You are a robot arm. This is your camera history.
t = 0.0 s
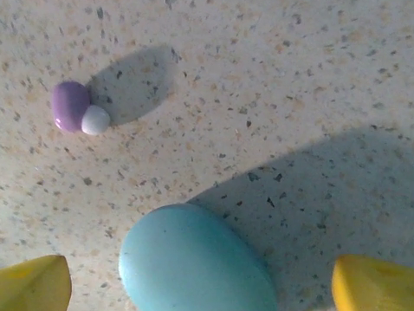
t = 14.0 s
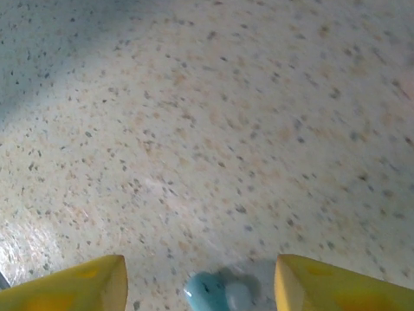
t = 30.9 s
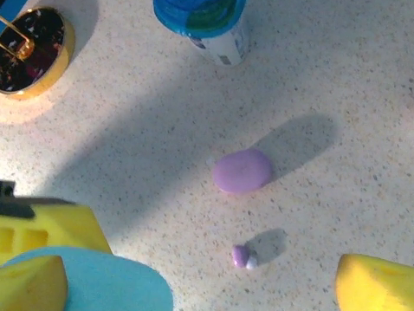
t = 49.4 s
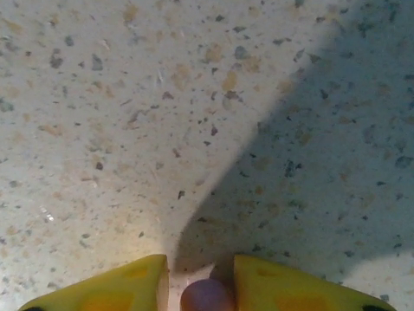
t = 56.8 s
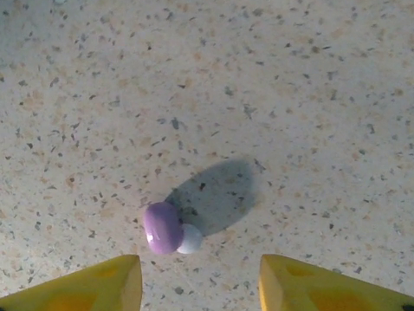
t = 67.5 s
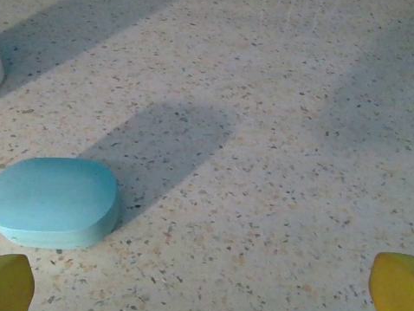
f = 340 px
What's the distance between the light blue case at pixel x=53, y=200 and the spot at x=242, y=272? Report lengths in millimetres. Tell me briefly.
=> About 93 mm apart.
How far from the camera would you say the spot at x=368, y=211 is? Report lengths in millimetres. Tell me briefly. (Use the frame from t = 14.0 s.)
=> 124 mm from the camera.
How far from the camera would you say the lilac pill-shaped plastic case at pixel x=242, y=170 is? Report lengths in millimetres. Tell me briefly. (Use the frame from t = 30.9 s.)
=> 338 mm.
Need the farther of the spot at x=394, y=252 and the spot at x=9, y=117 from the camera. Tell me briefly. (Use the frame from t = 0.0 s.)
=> The spot at x=9, y=117 is deeper.
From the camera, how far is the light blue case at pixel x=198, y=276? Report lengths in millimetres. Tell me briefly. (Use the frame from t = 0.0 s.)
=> It's roughly 113 mm from the lens.
